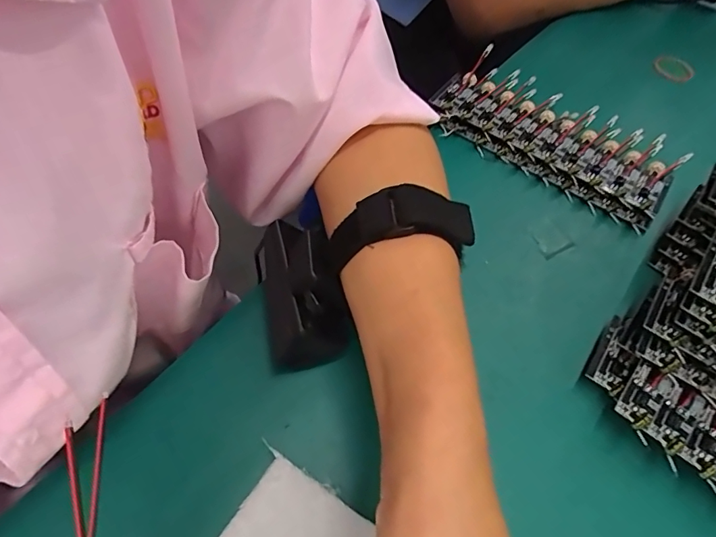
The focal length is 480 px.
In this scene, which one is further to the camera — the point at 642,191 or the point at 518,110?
the point at 518,110

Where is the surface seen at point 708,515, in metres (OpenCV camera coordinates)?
(0.150, 0.106, 0.203)

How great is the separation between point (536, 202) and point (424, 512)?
9.41 inches

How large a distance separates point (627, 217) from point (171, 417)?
11.22 inches

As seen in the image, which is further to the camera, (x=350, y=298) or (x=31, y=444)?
(x=350, y=298)

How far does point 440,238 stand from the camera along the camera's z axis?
0.655ft

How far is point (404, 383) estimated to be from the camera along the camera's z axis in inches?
6.08

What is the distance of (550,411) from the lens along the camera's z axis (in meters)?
0.242

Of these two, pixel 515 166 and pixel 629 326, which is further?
pixel 515 166

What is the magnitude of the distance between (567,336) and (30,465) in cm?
24.6

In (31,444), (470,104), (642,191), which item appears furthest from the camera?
(470,104)

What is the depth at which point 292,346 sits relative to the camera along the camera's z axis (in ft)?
0.706

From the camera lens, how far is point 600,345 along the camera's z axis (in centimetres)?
24.6

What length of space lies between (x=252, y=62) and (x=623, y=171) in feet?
0.810

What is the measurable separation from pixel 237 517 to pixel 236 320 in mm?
92

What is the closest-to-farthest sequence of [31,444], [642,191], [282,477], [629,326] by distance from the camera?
[31,444], [282,477], [629,326], [642,191]

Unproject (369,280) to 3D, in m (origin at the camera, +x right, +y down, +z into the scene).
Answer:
(0.005, 0.005, 0.194)

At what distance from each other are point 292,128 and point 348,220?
0.049 metres

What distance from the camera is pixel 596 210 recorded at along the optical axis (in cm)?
30.5

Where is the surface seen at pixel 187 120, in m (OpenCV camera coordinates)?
(-0.076, -0.066, 0.213)

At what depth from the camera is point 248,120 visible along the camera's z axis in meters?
0.235

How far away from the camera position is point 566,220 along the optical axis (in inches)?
11.99

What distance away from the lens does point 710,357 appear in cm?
21.4
